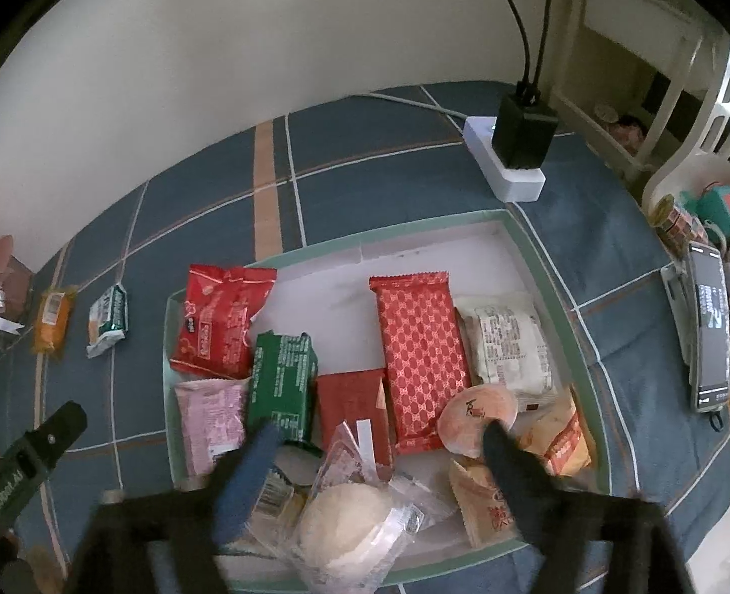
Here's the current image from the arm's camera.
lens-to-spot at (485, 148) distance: 269 mm.
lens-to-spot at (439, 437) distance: 166 mm.
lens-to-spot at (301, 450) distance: 187 mm.
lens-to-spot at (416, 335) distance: 198 mm.
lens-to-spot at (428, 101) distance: 363 mm.
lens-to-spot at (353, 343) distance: 218 mm.
